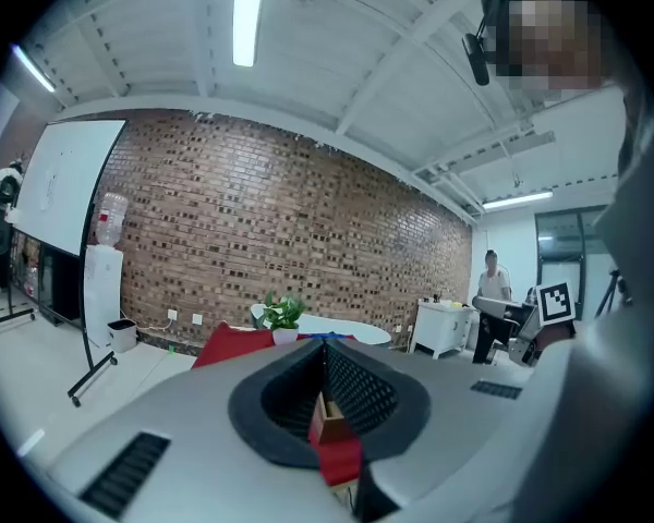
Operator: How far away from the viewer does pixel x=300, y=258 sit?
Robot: about 1.78 m
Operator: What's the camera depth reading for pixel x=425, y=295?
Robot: about 2.61 m
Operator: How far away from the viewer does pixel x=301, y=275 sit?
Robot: about 1.79 m
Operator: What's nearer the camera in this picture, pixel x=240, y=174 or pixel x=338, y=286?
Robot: pixel x=240, y=174
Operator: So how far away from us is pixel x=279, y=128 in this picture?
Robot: about 1.64 m
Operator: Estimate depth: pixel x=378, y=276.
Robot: about 2.19 m
